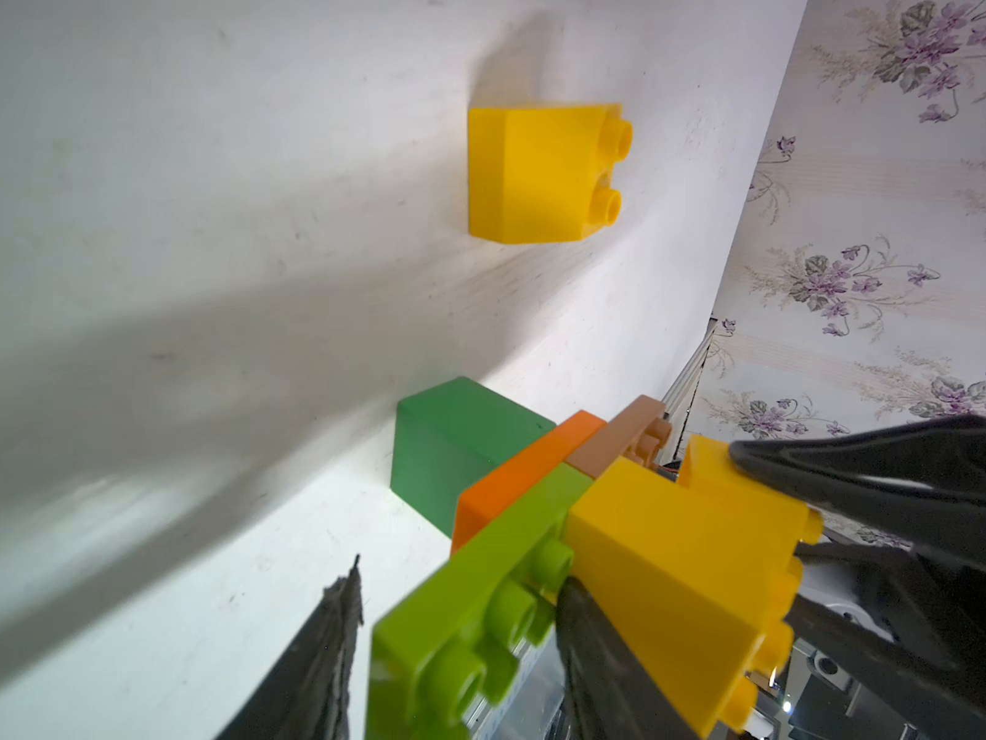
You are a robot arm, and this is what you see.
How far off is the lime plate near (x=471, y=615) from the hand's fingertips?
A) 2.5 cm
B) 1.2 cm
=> A) 2.5 cm
